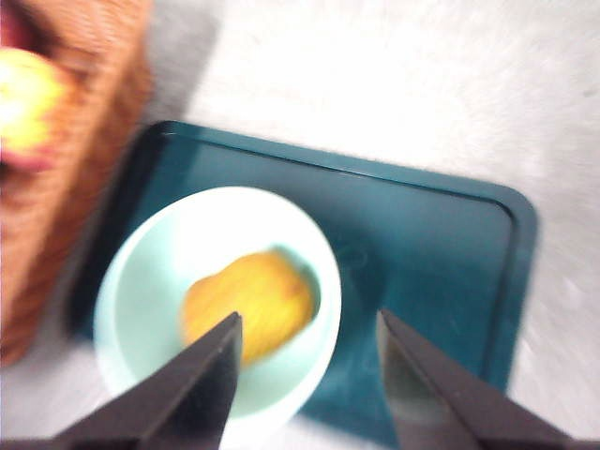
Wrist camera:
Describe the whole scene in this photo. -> A pale bowl holding a yellow-orange item sits on a dark teal tray, which rests on a light grey surface. Part of a brown basket-like container with a red and yellow item shows at the left edge. Two dark gripper fingers reach in from the bottom.
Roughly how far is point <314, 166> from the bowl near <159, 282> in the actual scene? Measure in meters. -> 0.120 m.
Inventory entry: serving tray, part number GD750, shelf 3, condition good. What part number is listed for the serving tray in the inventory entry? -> GD750
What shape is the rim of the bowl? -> Round
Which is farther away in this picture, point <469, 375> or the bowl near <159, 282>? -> The bowl near <159, 282>.
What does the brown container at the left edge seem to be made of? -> It seems to be made of a woven material such as wicker.
